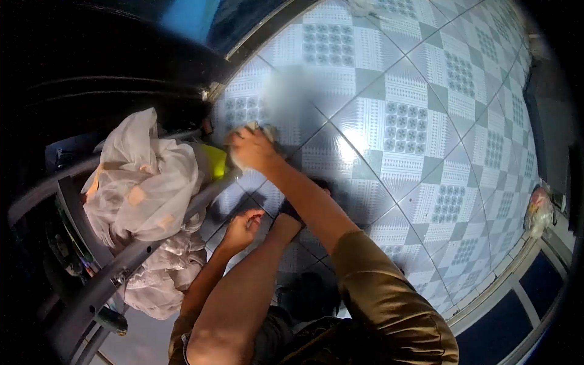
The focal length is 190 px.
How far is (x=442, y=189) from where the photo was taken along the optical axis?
45.5 centimetres

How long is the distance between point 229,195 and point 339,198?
32.9 cm

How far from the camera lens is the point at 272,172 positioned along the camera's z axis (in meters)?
0.395

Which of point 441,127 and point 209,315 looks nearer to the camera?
point 209,315

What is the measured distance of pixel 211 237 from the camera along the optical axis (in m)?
0.611

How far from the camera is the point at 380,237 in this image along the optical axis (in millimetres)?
538

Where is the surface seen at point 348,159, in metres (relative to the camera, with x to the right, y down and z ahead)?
(0.149, -0.061, 0.476)

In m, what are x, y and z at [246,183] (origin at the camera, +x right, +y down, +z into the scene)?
(-0.134, 0.003, 0.542)

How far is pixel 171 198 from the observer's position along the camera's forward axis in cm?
19.1

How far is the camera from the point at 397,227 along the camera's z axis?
515mm

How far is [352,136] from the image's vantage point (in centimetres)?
45.9

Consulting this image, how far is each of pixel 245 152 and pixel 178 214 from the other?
9.75 inches

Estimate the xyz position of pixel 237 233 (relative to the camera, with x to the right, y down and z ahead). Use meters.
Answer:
(-0.118, 0.109, 0.381)

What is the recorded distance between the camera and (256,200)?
0.558m

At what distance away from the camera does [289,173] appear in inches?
14.72

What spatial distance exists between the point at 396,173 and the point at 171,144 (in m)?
0.516

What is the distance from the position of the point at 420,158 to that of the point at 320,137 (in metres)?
0.296

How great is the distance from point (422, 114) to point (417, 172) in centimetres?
16.8

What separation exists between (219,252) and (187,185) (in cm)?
20.6
